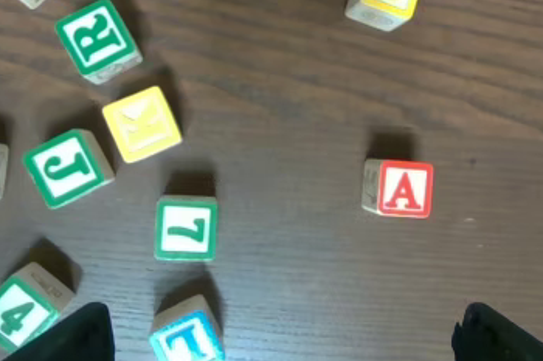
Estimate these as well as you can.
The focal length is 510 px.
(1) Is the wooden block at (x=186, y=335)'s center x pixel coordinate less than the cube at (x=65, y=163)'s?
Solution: no
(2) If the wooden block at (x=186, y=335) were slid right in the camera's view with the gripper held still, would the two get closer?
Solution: yes
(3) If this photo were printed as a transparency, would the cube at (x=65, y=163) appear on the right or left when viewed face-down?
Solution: right
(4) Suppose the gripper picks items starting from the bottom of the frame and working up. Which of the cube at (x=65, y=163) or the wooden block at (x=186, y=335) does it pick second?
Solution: the cube
